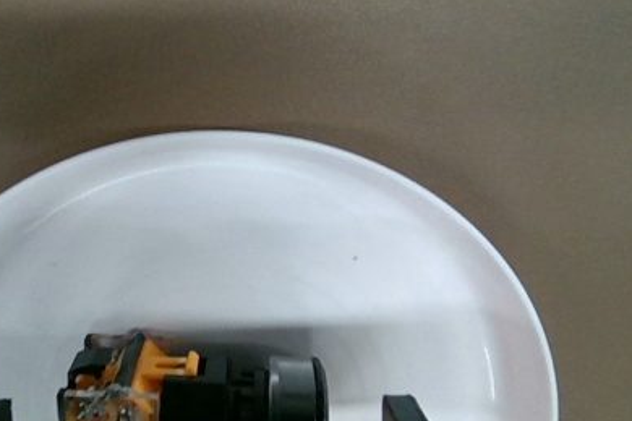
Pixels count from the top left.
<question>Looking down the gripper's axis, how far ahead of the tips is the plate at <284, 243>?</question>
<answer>1.1 centimeters.</answer>
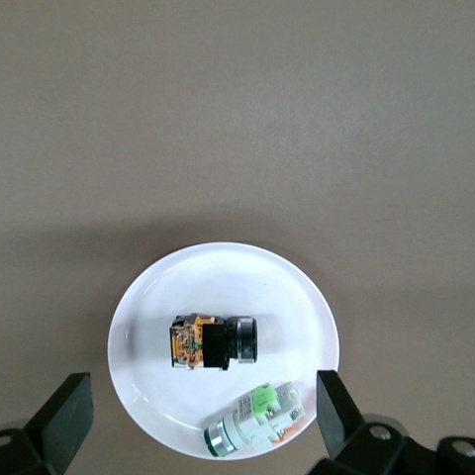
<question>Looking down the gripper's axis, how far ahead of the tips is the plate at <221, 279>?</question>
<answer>15.0 centimeters.</answer>
